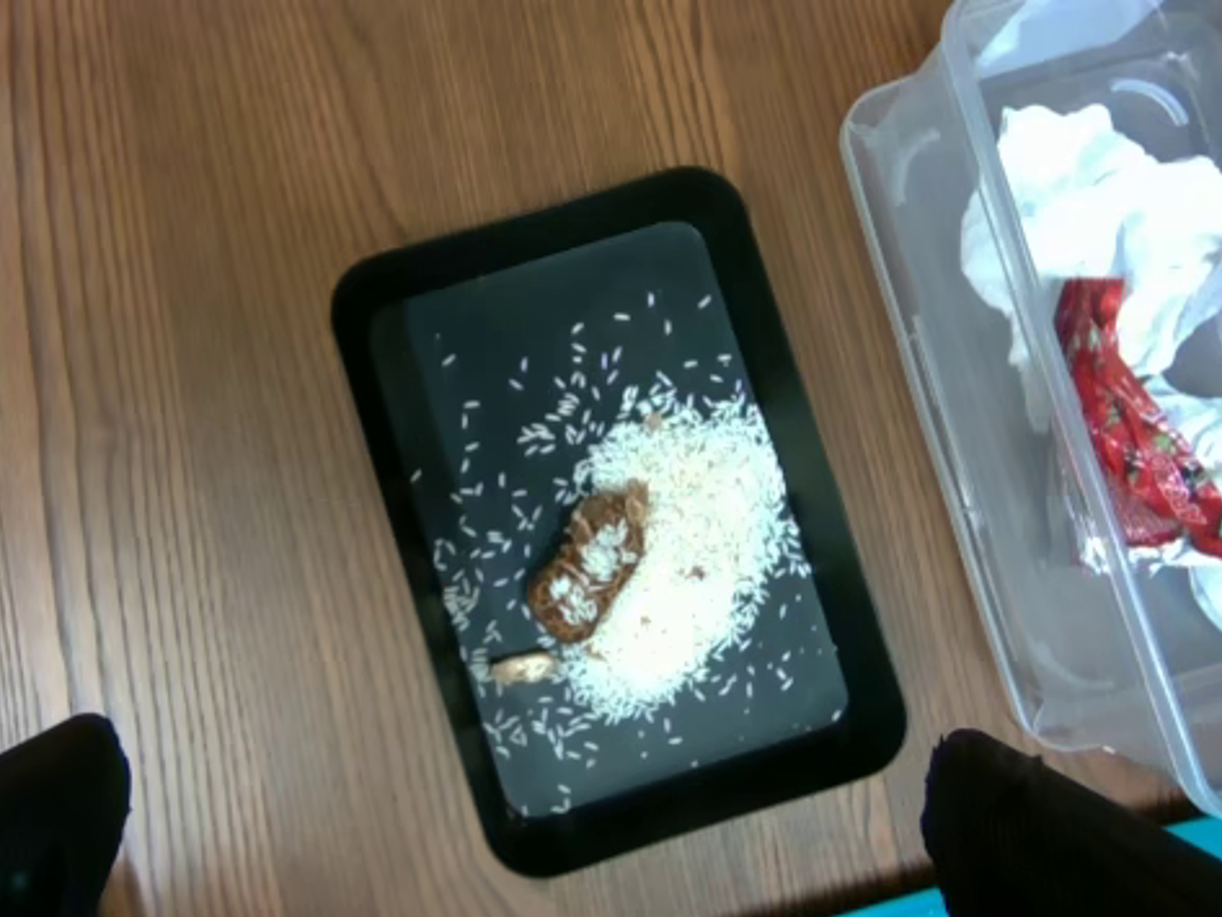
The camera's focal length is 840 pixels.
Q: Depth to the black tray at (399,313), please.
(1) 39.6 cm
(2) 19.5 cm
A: (1) 39.6 cm
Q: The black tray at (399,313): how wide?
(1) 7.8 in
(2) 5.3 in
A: (1) 7.8 in
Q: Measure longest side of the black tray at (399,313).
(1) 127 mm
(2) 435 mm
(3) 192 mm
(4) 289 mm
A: (4) 289 mm
